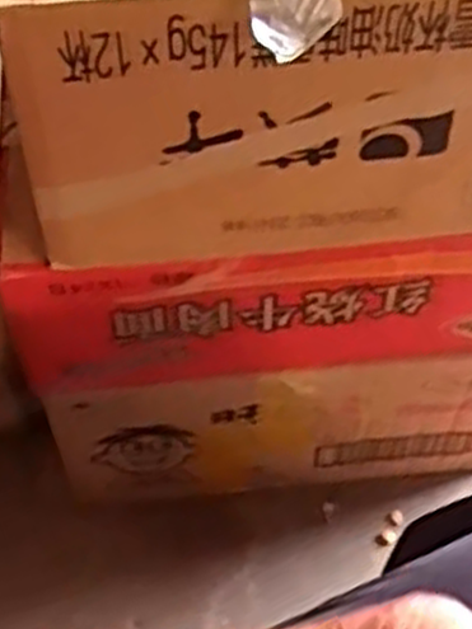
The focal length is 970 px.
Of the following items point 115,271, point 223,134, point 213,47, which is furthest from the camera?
point 115,271

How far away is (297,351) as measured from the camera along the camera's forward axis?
693 mm

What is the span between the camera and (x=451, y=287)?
65.5 cm

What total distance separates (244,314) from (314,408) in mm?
140

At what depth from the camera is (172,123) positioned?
0.501 meters

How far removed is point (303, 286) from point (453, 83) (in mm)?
181

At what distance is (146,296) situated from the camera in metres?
0.618

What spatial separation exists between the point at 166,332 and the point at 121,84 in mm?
218

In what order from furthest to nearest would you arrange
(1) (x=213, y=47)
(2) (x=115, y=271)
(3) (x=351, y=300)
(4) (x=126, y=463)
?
1. (4) (x=126, y=463)
2. (3) (x=351, y=300)
3. (2) (x=115, y=271)
4. (1) (x=213, y=47)

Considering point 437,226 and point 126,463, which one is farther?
point 126,463

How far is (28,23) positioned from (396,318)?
0.346 m

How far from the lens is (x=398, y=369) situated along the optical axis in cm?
73.0

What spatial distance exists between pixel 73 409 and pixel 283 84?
1.103 ft

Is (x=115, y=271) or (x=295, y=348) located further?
(x=295, y=348)

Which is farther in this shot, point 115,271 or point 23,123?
point 115,271

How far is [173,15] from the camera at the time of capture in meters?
0.442

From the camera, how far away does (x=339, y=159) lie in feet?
1.757

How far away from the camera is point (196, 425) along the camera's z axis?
75.3 cm

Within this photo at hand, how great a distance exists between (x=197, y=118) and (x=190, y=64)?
3.8 cm

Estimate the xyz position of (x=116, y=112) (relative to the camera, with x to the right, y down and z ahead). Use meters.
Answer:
(-0.062, -0.105, 0.491)

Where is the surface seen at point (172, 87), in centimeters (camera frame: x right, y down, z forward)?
(-3.2, -11.5, 48.0)

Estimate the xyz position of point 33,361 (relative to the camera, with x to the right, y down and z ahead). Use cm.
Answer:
(-14.0, 3.2, 67.4)

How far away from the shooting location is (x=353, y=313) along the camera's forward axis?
2.178ft
